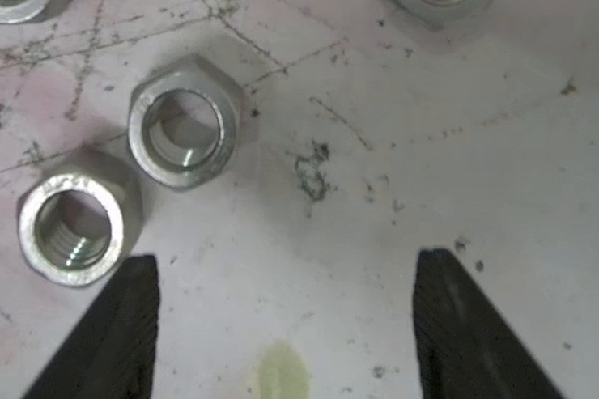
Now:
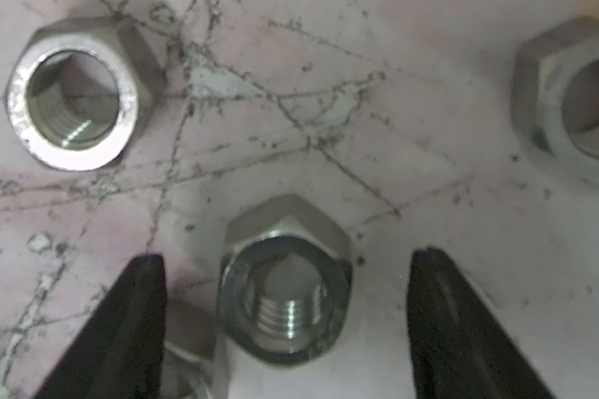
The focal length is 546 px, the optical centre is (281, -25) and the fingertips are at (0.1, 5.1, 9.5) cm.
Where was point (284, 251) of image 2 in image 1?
[187, 99]
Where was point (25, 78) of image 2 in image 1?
out of view
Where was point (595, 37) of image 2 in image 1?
out of view
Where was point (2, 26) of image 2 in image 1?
out of view
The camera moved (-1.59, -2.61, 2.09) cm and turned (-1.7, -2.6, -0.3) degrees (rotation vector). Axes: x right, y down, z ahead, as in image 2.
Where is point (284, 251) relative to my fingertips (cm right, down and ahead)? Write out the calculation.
Match in image 1: (187, 99)
Lens distortion: small
Corrected for the turn = (187, 99) rotated by (1.7, 2.6, 0.3) degrees = (212, 81)
Parallax in y = 81 − 251 = -170 px
Pixels from centre = 81 − (-25) = 106 px
Depth = (focal length × move down − pixels from centre × move ahead) ÷ parallax = (546 × (-2.61) − 106 × 2.09) ÷ (-170) = (-1425.06 − 221.54) ÷ (-170) = -1646.6 ÷ (-170) = 9.7 cm
Right of the camera ≈ 0.1 cm
Down from the camera ≈ 4.6 cm
Offset = (right, down, depth) − fingertips = (0.1, 4.6, 9.7) − (0.1, 5.1, 9.5) = (0.0, -0.5, 0.2) cm
Between the fingers? yes
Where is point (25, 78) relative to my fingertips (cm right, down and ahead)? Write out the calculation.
Match in image 1: out of view, so can't triangulate
Estimated depth ≈ 9.4 cm
Right of the camera = (x − centre x) × depth ÷ focal length = (25 − 281) × 9.4 ÷ 546 = -4.4 cm
Down from the camera = (y − centre y) × depth ÷ focal length = (78 − (-25)) × 9.4 ÷ 546 = 1.8 cm
Offset = (right, down, depth) − fingertips = (-4.4, 1.8, 9.4) − (0.1, 5.1, 9.5) = (-4.5, -3.3, -0.1) cm
Between the fingers? no
